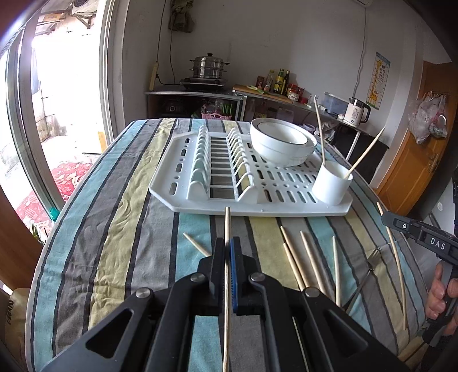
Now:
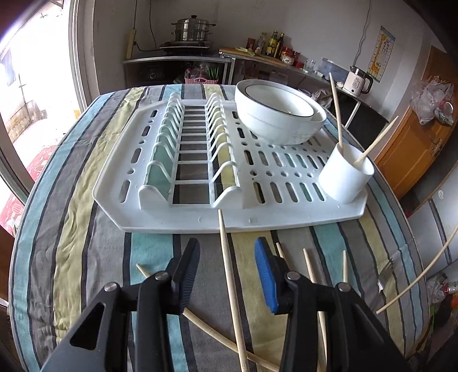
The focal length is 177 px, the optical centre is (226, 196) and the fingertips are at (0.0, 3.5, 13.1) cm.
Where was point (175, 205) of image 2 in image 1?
[211, 199]
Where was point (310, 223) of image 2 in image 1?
[304, 214]
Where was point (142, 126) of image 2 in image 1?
[179, 148]
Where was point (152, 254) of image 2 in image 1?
[195, 228]
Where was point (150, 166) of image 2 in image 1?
[194, 172]
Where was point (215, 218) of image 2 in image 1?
[239, 207]
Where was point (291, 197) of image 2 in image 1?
[291, 199]
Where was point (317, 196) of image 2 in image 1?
[310, 199]
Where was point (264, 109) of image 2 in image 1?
[271, 140]
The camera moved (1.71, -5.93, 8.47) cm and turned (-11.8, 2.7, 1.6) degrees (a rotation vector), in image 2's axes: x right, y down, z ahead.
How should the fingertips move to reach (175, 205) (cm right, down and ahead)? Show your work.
Match in image 1: (211, 199)
Lens distortion: small
Corrected for the turn = (211, 199) rotated by (11.8, -2.7, -1.6) degrees = (202, 163)
Disparity in y = 163 − 205 = -42 px
Pixels from centre = 163 − 196 = -33 px
Depth = (focal length × move down − pixels from centre × move ahead) ÷ disparity = (177 × (-5.93) − (-33) × 8.47) ÷ (-42) = (-1049.61 − (-279.51)) ÷ (-42) = -770.1 ÷ (-42) = 18.3 cm
Right of the camera = (x − centre x) × depth ÷ focal length = (175 − 226) × 18.3 ÷ 177 = -5.3 cm
Down from the camera = (y − centre y) × depth ÷ focal length = (205 − 196) × 18.3 ÷ 177 = 0.9 cm
From the fingertips = (right, down, depth) − fingertips = (-5.3, 0.9, 18.3) − (0.0, 3.5, 13.1) = (-5.3, -2.6, 5.2) cm
Between the fingers? no
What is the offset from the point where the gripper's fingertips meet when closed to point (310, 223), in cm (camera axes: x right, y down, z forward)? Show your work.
Match in image 1: (304, 214)
Lens distortion: small
Corrected for the turn = (304, 214) rotated by (11.8, -2.7, -1.6) degrees = (294, 175)
Disparity in y = 175 − 223 = -48 px
Pixels from centre = 175 − 196 = -21 px
Depth = (focal length × move down − pixels from centre × move ahead) ÷ disparity = (177 × (-5.93) − (-21) × 8.47) ÷ (-48) = (-1049.61 − (-177.87)) ÷ (-48) = -871.74 ÷ (-48) = 18.2 cm
Right of the camera ≈ 9.5 cm
Down from the camera ≈ 3.0 cm
From the fingertips = (right, down, depth) − fingertips = (9.5, 3.0, 18.2) − (0.0, 3.5, 13.1) = (9.5, -0.5, 5.1) cm
Between the fingers? no
